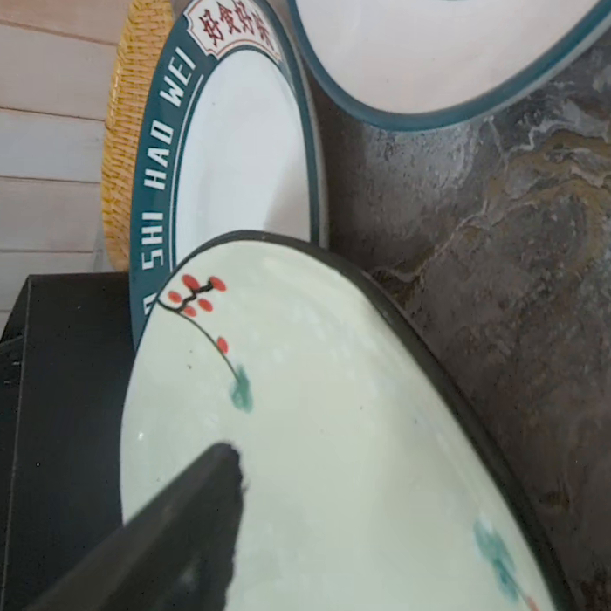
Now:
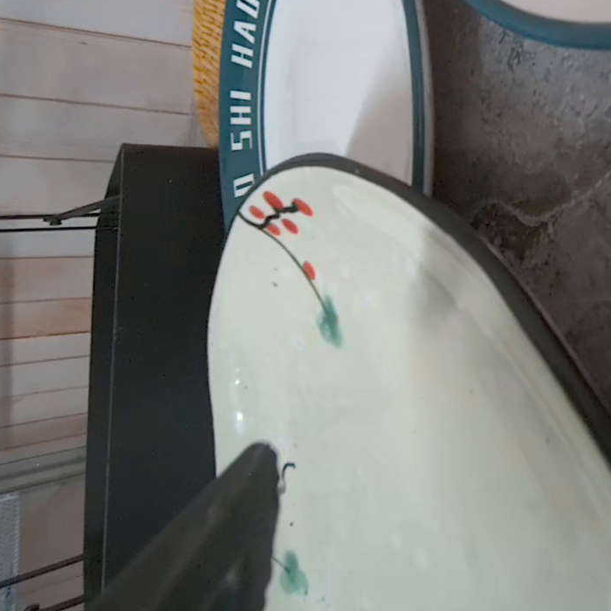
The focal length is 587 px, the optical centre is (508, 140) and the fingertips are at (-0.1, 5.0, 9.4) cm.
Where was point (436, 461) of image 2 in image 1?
[332, 482]
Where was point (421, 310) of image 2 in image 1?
[320, 350]
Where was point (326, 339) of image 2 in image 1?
[237, 408]
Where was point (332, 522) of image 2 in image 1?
[246, 585]
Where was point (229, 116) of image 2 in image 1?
[141, 237]
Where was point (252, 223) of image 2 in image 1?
[170, 307]
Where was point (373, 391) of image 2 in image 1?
[280, 443]
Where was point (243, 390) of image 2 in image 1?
[156, 478]
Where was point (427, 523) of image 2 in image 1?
[330, 552]
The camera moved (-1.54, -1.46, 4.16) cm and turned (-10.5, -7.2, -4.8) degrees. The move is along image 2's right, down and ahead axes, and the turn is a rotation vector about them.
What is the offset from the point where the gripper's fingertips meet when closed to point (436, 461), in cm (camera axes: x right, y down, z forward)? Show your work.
In image 1: (332, 482)
Lens distortion: small
Corrected for the turn = (332, 482) rotated by (10.5, 7.2, 4.8) degrees = (400, 332)
Parallax in y = 332 - 461 = -129 px
Pixels from centre = 332 - 140 = 192 px
Depth = (focal length * move down - pixels from centre * move ahead) / parallax = (587 * (-1.46) - 192 * 4.16) / (-129) = (-857.02 - 798.72) / (-129) = -1655.74 / (-129) = 12.8 cm
Right of the camera ~ -1.6 cm
Down from the camera ~ 6.5 cm
From the fingertips = (right, down, depth) - fingertips = (-1.6, 6.5, 12.8) - (-0.1, 5.0, 9.4) = (-1.5, 1.5, 3.4) cm
Between the fingers? no
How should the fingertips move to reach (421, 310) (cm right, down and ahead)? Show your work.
In image 1: (320, 350)
Lens distortion: small
Corrected for the turn = (320, 350) rotated by (10.5, 7.2, 4.8) degrees = (394, 218)
Parallax in y = 218 - 310 = -92 px
Pixels from centre = 218 - 140 = 78 px
Depth = (focal length * move down - pixels from centre * move ahead) / parallax = (587 * (-1.46) - 78 * 4.16) / (-92) = (-857.02 - 324.48) / (-92) = -1181.5 / (-92) = 12.8 cm
Right of the camera ~ -1.9 cm
Down from the camera ~ 3.5 cm
From the fingertips = (right, down, depth) - fingertips = (-1.9, 3.5, 12.8) - (-0.1, 5.0, 9.4) = (-1.8, -1.5, 3.4) cm
Between the fingers? no
